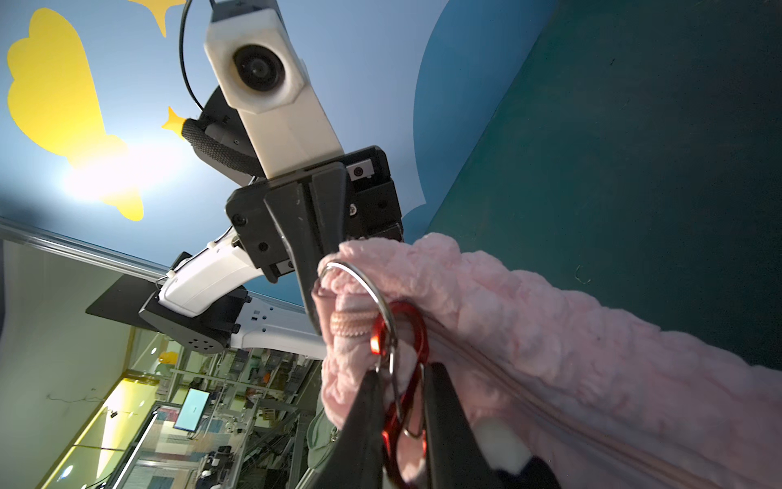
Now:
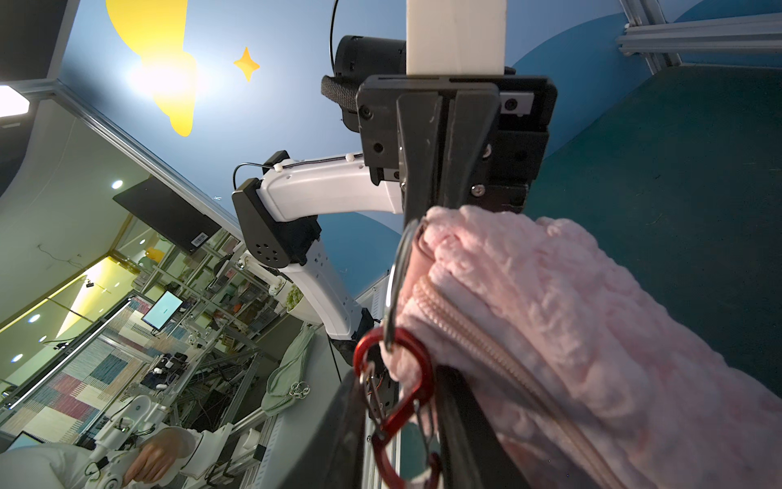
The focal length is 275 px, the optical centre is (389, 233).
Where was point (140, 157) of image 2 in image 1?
[103, 260]
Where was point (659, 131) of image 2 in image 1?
[598, 17]
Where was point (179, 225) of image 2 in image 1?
hidden
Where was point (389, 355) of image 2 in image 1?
moved
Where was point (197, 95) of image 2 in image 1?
[137, 174]
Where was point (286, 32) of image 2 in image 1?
[202, 75]
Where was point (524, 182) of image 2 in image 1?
moved
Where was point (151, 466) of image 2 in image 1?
out of view
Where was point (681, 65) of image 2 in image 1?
out of view
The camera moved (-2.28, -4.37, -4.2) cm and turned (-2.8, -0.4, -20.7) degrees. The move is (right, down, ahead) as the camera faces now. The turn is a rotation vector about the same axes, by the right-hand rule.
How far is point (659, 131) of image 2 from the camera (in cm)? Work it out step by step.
Match in image 1: (598, 17)
Lens distortion: small, but non-square pixels can throw off triangulation
Depth by eye ≈ 47.1 cm
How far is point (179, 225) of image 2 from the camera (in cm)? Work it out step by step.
Match in image 1: hidden, so can't triangulate
Depth by eye ≈ 81.4 cm
